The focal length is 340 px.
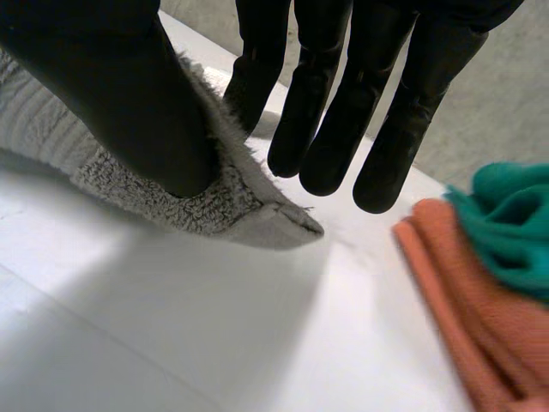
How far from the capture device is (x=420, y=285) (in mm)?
252

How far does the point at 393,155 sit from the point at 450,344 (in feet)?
0.507

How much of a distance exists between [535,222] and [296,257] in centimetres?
13.3

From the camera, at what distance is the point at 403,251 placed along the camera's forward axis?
0.287m

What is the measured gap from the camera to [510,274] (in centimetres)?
18.6

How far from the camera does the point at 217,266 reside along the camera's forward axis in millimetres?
174

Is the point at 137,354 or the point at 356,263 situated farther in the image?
the point at 356,263

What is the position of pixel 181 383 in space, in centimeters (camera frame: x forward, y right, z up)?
(12.1, -3.2, -6.5)

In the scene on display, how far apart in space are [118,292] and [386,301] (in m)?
0.163

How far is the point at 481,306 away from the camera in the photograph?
0.199 m

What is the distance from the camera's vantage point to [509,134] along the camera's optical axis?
535 millimetres

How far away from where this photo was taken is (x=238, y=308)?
15.9 cm

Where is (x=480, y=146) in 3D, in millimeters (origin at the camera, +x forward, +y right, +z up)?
(553, 345, 94)

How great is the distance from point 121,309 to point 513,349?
7.56 inches

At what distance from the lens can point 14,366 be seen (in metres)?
0.102

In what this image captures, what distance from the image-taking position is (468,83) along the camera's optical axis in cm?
52.3

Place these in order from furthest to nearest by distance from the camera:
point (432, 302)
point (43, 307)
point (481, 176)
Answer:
1. point (481, 176)
2. point (432, 302)
3. point (43, 307)

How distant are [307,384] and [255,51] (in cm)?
14.1

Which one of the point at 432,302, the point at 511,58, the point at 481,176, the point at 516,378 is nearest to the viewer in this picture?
the point at 516,378

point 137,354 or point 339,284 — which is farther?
point 339,284

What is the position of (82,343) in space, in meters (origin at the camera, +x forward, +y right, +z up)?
(0.116, -0.065, -0.049)

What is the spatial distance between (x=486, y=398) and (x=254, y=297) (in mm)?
132

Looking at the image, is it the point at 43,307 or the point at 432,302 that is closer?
the point at 43,307
